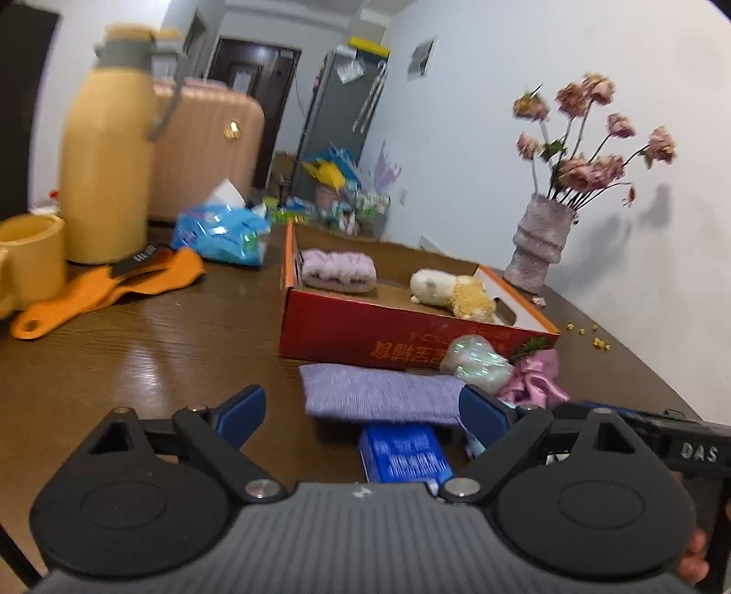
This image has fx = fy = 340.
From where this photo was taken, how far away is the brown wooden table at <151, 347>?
258 millimeters
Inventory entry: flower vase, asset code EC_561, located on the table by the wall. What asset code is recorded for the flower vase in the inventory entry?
EC_561
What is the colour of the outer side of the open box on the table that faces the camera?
The side of the box facing the camera is dark red.
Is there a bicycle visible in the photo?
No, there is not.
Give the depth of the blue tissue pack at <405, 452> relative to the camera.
213 millimeters
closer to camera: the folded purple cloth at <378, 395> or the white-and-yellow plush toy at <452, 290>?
The folded purple cloth
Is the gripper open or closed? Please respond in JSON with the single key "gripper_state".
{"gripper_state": "open"}
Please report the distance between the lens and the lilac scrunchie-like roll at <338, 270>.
441 millimeters
